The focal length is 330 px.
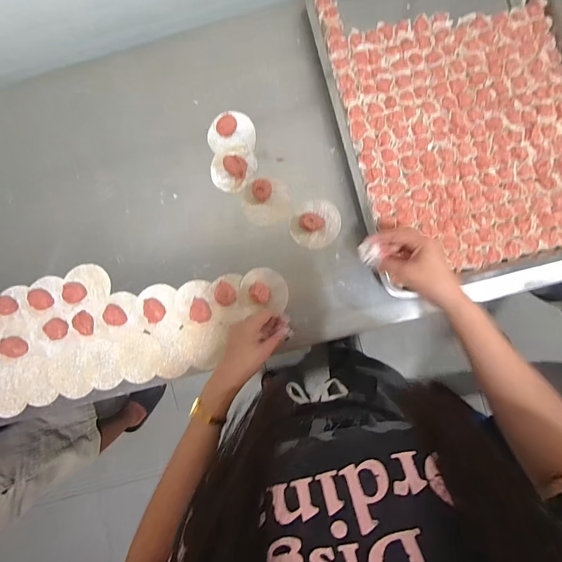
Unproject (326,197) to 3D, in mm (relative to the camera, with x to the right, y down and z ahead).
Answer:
(78, -144, 563)

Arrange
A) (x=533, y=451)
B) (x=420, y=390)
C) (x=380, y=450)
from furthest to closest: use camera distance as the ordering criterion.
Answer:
(x=533, y=451)
(x=420, y=390)
(x=380, y=450)

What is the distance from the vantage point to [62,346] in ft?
1.857

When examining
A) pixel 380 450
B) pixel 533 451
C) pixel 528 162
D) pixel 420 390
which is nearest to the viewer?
pixel 380 450

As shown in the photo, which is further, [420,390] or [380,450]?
[420,390]

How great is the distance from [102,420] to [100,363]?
2.023 ft

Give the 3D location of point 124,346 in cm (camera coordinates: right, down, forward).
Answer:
(-27.1, 11.4, 56.7)

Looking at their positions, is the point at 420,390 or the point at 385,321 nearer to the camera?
the point at 420,390

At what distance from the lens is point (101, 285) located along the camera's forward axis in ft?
1.887

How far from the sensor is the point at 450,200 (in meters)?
0.521

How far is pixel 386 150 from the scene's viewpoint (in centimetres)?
53.2

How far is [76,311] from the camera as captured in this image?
1.888ft

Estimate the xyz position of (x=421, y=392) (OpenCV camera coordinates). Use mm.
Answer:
(110, 87, 257)

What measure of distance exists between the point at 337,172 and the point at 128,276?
0.405m

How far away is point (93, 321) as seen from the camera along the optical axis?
56.9 centimetres

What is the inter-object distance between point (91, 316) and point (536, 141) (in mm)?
785

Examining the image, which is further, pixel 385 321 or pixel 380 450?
pixel 385 321

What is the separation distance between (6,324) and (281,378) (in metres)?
0.930

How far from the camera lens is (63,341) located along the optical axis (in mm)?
566

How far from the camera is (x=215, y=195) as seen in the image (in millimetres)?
569

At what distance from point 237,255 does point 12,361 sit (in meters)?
0.427

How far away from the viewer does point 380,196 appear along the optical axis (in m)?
0.527

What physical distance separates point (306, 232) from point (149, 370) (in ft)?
1.164
